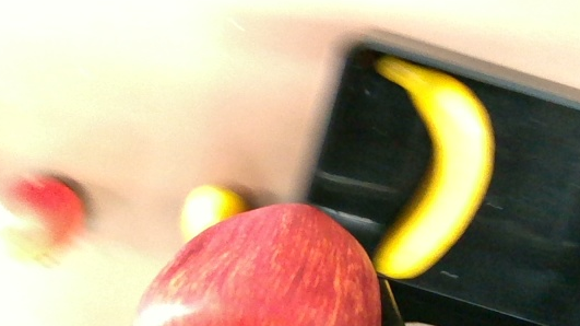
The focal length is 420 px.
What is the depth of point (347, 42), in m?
0.325
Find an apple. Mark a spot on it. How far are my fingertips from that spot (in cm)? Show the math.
Where the fingertips would meet: at (283, 299), depth: about 16.4 cm
Apple: at (258, 300), depth: about 9.4 cm
Ahead = object depth - fingertip depth = 9.4 - 16.4 = -7.0 cm
Right of the fingertips: about -0.1 cm
Down from the fingertips: about -2.6 cm
Total distance = sqrt(ahead^2 + right^2 + down^2) = sqrt((-7.0)^2 + (-0.1)^2 + (-2.6)^2) = 7.5 cm
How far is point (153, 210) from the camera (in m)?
0.418
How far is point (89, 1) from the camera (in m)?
0.340
